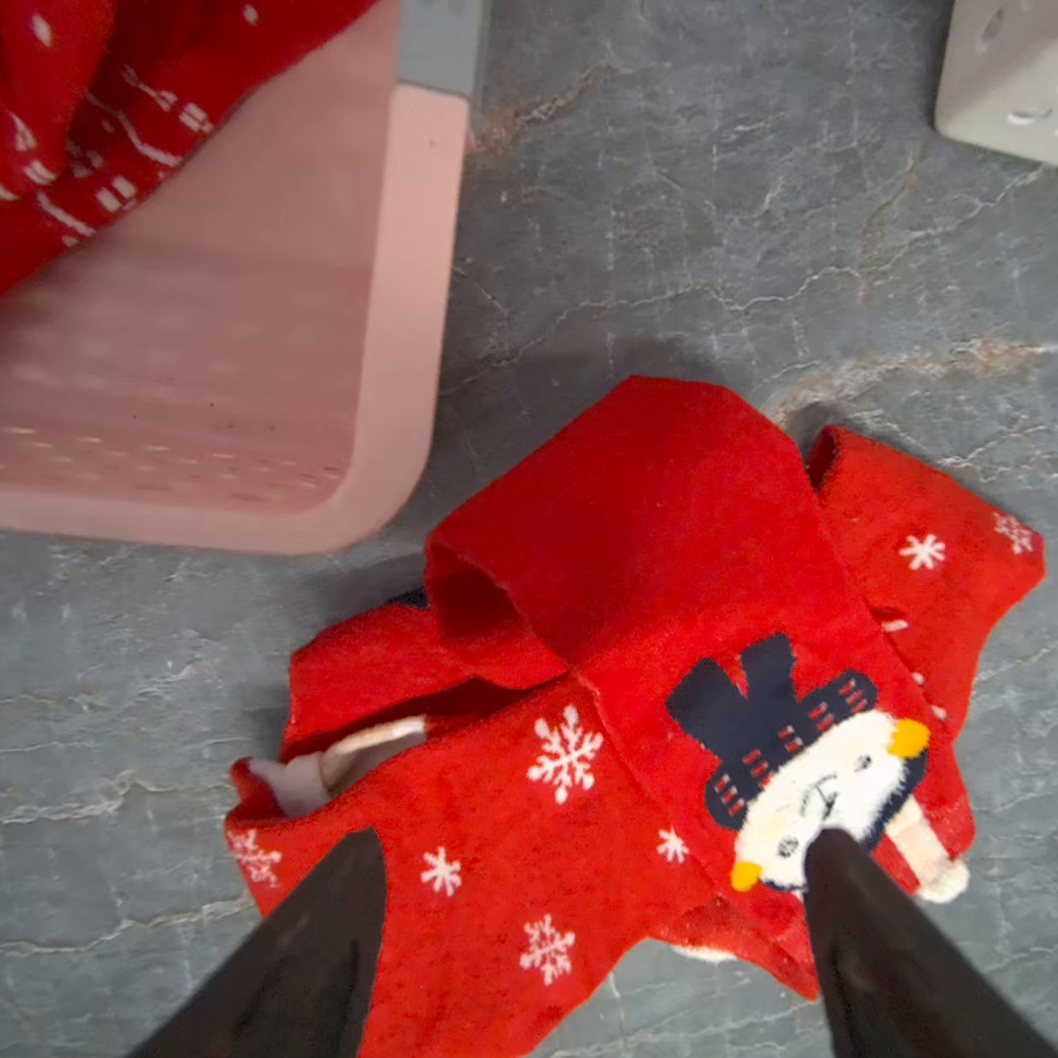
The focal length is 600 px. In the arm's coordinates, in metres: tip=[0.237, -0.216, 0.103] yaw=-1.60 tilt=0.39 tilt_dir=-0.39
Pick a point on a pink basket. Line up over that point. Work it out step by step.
Pink basket: pixel (182, 371)
Going straight down, the gripper lands at: (546, 699)
Gap right in the picture ~ -0.094 m
Gap up in the picture ~ 0.082 m
Picture right, in the arm's axes = (cos(yaw), sin(yaw)) = (cos(-1.60), sin(-1.60)) = (-0.029, -1.000)
Picture up, in the arm's axes = (-sin(yaw), cos(yaw)) = (1.000, -0.029)
Move = gap right * picture right + gap up * picture up = -0.094 * (-0.029, -1.000) + 0.082 * (1.000, -0.029) = (0.085, 0.092) m
New position = tip + move = (0.237, -0.216) + (0.085, 0.092) = (0.322, -0.124) m
Length of the move = sqrt(0.085**2 + 0.092**2) = 0.125 m
Lined up already (within 0.02 m)? 0.125 >= 0.02, so no
